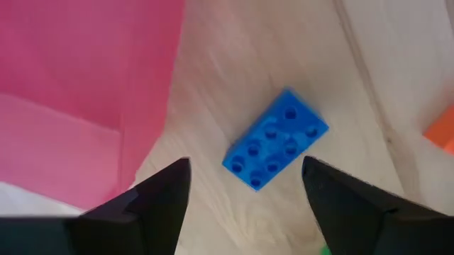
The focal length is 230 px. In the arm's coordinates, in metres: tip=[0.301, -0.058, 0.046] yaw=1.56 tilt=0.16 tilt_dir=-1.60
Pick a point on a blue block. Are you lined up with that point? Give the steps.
Blue block: at (275, 138)
Spot straight below the gripper: (254, 139)
Error right in the image ≈ 0.012 m
Error up in the image ≈ 0.003 m
Image right, in the arm's axes = (cos(yaw), sin(yaw)) = (cos(1.56), sin(1.56)) = (0.011, 1.000)
Image up, in the arm's axes = (-sin(yaw), cos(yaw)) = (-1.000, 0.011)
Move = error right × image right + error up × image up = 0.012 × (0.011, 1.000) + 0.003 × (-1.000, 0.011) = (-0.003, 0.012) m
Target = tip + move = (0.301, -0.058) + (-0.003, 0.012) = (0.298, -0.046) m
Distance to move = √((-0.003)² + 0.012²) = 0.012 m
Lined up (within 0.02 m)? 0.012 < 0.02, so yes
